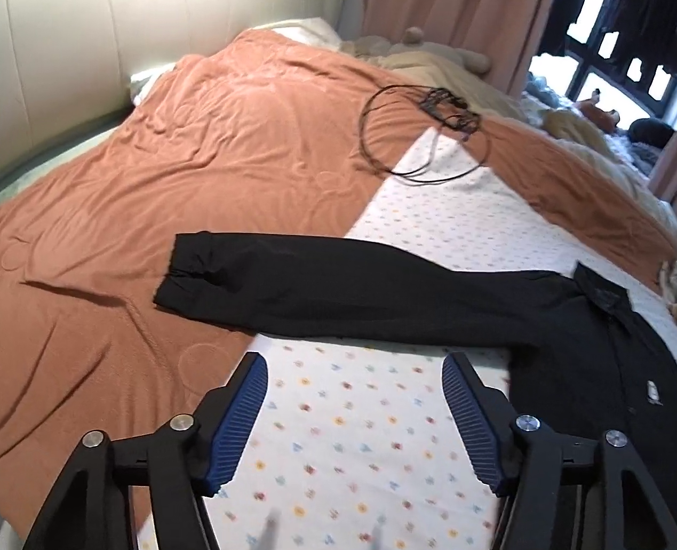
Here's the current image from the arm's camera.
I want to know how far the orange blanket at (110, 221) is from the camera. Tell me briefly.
Relative to the camera, the orange blanket at (110, 221) sits at a depth of 34.7 cm.
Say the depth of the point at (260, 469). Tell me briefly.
Measured from the camera, the point at (260, 469) is 21.0 cm away.
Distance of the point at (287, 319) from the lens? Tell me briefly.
The estimated depth of the point at (287, 319) from the camera is 31.5 cm.
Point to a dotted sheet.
(350, 434)
